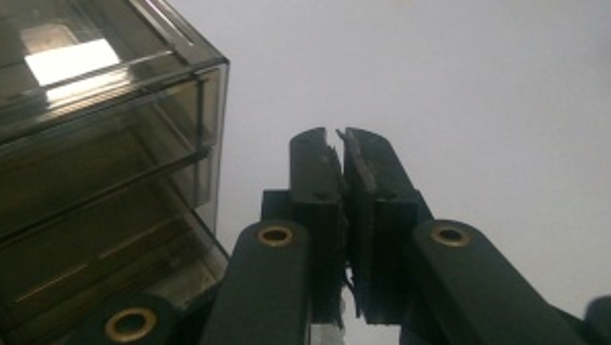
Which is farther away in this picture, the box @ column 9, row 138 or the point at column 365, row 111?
The more distant is the point at column 365, row 111.

